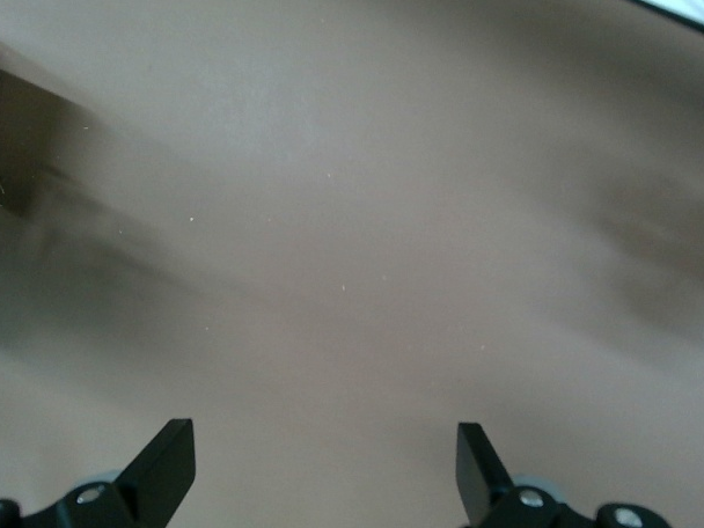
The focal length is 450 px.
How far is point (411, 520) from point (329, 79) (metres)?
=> roughly 0.587 metres
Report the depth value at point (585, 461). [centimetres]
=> roughly 56.3 centimetres
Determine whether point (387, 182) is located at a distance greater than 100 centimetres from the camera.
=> no
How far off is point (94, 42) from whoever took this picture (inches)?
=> roughly 23.1 inches
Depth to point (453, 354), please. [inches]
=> roughly 22.4 inches
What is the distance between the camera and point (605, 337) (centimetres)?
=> roughly 54.6 centimetres
